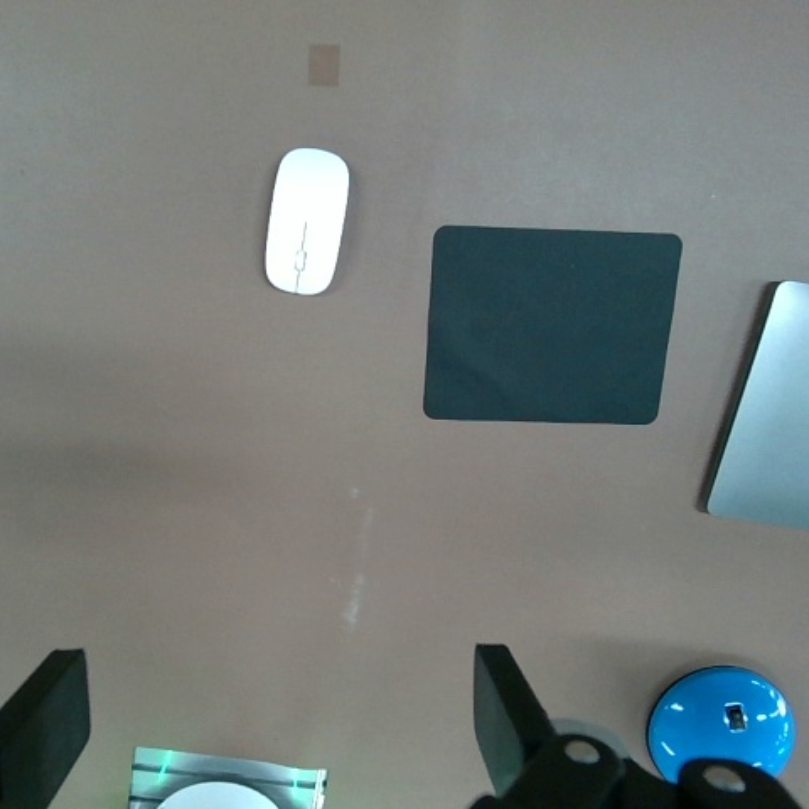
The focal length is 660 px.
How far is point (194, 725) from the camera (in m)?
0.641
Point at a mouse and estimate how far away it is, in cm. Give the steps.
Position in the image: (310, 192)
Opposite edges: (295, 294), (318, 149)
Span in pixels = sqrt((318 - 295)**2 + (294 - 149)**2) = 147 px
Actual span ~ 11.4 cm
Distance from the camera = focal length * actual span / span in pixels = 660 * 11.4 / 147 = 51.2 cm
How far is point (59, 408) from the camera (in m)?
0.564
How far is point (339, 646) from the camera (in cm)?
62.1
